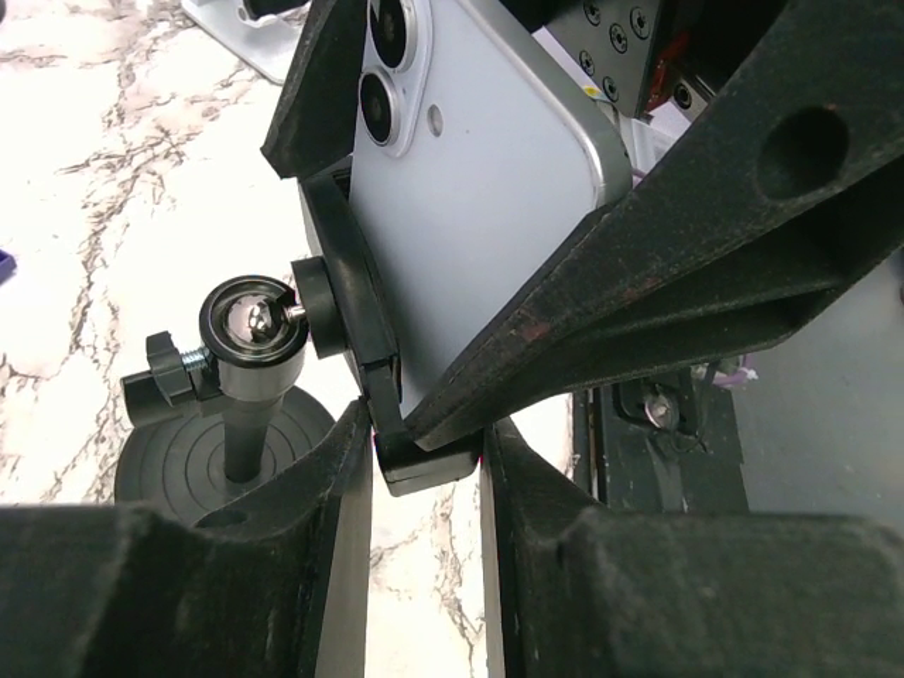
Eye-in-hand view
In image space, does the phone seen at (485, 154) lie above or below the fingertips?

above

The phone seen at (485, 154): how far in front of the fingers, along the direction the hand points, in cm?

0.5 cm

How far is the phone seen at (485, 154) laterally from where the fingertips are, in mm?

right 11 mm

